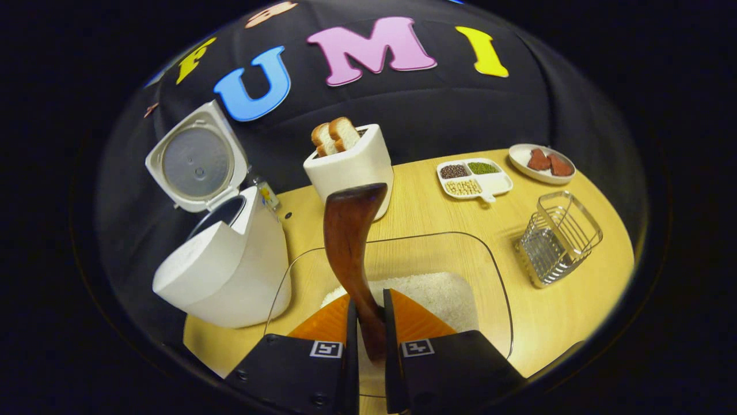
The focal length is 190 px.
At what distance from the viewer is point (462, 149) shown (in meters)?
0.57

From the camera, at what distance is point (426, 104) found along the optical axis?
0.48 meters

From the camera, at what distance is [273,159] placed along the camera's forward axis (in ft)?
2.07

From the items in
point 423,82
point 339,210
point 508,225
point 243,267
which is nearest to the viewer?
point 339,210

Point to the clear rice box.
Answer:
(489, 271)

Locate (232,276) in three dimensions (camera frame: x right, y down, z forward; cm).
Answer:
(-16.0, 8.6, 16.0)

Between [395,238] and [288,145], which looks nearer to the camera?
[395,238]

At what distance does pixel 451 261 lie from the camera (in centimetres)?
24.8

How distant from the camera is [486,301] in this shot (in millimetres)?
177

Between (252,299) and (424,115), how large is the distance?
2.215ft

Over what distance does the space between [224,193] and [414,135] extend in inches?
23.35

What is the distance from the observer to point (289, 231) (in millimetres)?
452

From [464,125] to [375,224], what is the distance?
0.50 meters

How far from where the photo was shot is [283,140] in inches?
22.95

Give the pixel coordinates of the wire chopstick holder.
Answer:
[558,237]

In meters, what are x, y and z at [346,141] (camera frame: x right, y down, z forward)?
(-0.039, -0.142, 0.308)

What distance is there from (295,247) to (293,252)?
0.02m

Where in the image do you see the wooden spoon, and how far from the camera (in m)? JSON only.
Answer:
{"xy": [352, 253], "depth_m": 0.086}

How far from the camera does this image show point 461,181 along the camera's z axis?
37.6 centimetres

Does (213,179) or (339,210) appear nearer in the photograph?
(339,210)
